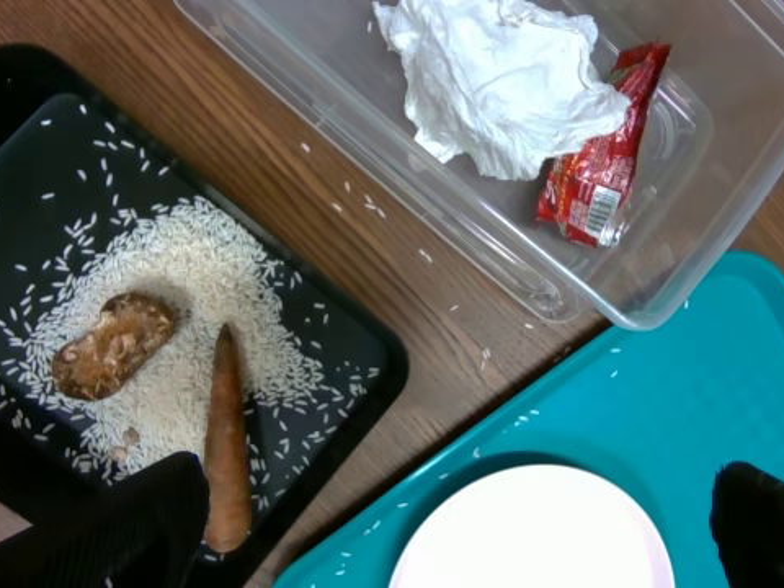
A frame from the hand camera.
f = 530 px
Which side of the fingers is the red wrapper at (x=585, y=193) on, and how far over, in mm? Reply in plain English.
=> Centering the tool tip on the red wrapper at (x=585, y=193) calls for a sideways translation of 77 mm to the right.
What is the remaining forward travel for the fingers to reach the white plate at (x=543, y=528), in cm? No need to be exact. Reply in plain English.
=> The forward distance from the fingertips along the gripper's pointing direction to the white plate at (x=543, y=528) is 17 cm.
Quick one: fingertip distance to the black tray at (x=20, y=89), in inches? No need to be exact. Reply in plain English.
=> The distance separating the black tray at (x=20, y=89) from the fingertips is 13 in.
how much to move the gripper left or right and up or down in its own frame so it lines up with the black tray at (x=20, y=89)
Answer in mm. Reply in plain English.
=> The in-plane displacement from the gripper axis to the black tray at (x=20, y=89) amounts to 242 mm to the left and 47 mm up.
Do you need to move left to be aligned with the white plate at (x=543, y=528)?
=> No.
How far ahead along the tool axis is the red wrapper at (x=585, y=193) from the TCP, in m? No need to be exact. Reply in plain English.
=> In the gripper's forward direction, the gap from the tips to the red wrapper at (x=585, y=193) measures 0.26 m.
